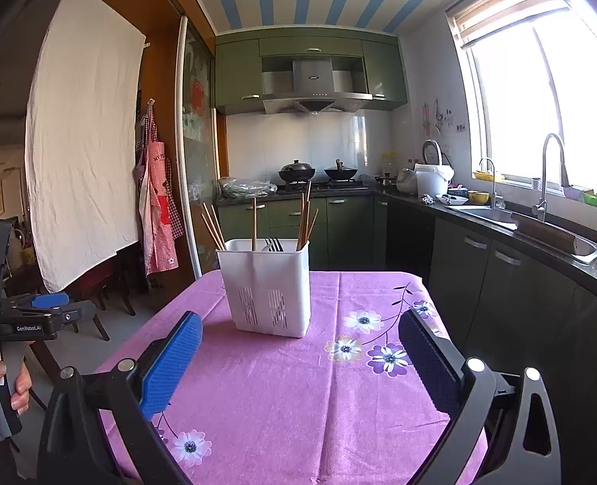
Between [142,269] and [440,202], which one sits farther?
[142,269]

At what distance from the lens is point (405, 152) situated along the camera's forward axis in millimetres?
2090

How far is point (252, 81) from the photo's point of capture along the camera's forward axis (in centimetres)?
172.7

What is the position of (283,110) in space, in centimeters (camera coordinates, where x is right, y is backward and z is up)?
(-14.5, -212.5, 129.3)

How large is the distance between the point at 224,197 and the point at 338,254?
1.092 metres

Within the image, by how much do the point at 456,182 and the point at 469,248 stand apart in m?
0.979

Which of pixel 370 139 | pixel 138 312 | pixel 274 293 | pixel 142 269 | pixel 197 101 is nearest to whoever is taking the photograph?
pixel 274 293

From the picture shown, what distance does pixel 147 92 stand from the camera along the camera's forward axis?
3.598 ft

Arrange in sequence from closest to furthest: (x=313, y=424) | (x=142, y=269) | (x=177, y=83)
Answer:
1. (x=313, y=424)
2. (x=177, y=83)
3. (x=142, y=269)

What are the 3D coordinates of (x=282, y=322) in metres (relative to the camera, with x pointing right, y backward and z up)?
(-0.026, -0.382, -0.130)

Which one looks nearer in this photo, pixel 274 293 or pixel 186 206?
pixel 274 293

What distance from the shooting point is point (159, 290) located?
6.705 feet

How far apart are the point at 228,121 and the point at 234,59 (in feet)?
2.194

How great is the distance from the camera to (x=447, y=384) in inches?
2.38

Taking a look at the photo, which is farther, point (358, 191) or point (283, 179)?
point (283, 179)

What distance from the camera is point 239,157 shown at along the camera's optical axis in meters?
2.260

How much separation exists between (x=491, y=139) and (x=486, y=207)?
0.615m

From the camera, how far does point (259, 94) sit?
176.8 centimetres

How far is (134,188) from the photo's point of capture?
3.841 feet

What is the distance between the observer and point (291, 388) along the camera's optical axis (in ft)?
0.928

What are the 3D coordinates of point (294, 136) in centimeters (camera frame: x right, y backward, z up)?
(-3.8, -224.3, 105.0)

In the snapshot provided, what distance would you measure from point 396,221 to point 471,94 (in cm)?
114.3

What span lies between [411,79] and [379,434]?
250.4 centimetres
